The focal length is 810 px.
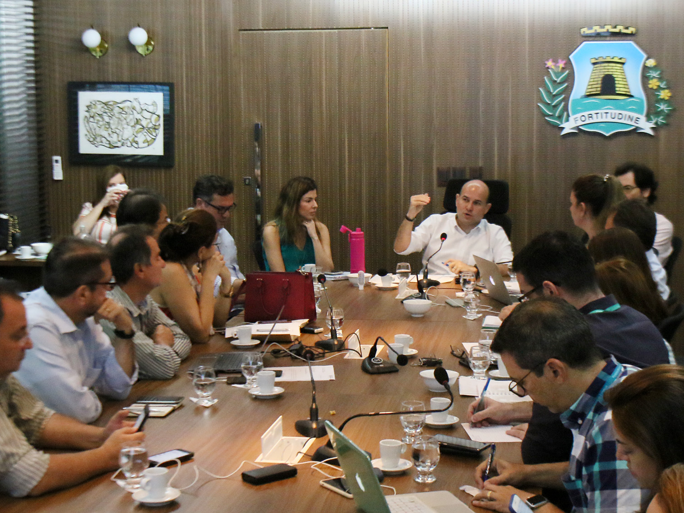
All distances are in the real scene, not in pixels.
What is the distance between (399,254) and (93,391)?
3.87 metres

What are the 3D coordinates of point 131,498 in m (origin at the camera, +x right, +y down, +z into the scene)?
(-0.52, 0.60, 2.00)

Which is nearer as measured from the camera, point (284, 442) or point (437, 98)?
point (284, 442)

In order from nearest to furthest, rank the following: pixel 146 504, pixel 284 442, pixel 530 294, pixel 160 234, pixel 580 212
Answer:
1. pixel 146 504
2. pixel 284 442
3. pixel 530 294
4. pixel 160 234
5. pixel 580 212

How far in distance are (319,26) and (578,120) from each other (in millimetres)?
2187

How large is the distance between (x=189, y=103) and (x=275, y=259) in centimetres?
206

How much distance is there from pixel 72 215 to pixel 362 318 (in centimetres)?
384

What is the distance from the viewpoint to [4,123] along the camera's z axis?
6.52 meters

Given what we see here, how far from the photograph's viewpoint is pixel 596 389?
2053 mm

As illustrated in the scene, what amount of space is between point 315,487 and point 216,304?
2.18m

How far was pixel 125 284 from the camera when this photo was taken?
3.20 m

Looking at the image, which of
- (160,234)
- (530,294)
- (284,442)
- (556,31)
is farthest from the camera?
(556,31)

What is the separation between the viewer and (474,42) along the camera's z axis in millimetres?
6418

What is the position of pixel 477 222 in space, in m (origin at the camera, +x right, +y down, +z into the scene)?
(0.96, -0.24, 5.72)

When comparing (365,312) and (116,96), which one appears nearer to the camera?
(365,312)

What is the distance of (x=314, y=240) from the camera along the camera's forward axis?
5.54 meters

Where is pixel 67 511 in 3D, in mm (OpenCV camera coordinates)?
(-658, 612, 1927)

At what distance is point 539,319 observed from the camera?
2131 millimetres

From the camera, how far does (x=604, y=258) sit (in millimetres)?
3617

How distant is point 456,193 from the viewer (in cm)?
609

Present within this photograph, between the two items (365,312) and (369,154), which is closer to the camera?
(365,312)

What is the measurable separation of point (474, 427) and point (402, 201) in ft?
13.8

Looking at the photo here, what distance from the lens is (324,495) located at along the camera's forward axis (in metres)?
2.04
